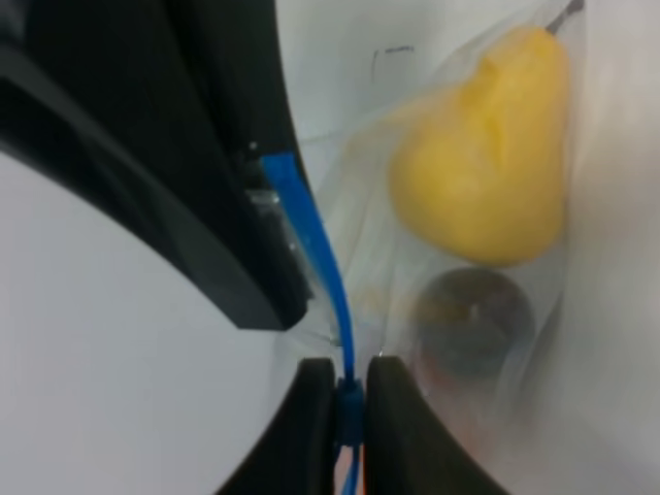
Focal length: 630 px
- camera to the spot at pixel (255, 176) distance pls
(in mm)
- About 109 millimeters from the camera.
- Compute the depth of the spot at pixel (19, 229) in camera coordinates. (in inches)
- 18.4 inches from the camera.
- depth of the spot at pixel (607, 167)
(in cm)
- The depth is 22.8 centimeters.
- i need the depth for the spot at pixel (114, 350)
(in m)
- 0.491 meters, roughly.
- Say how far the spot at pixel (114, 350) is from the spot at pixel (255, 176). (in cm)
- It's about 42.2 centimeters.
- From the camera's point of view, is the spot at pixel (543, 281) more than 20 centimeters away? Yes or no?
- Yes.
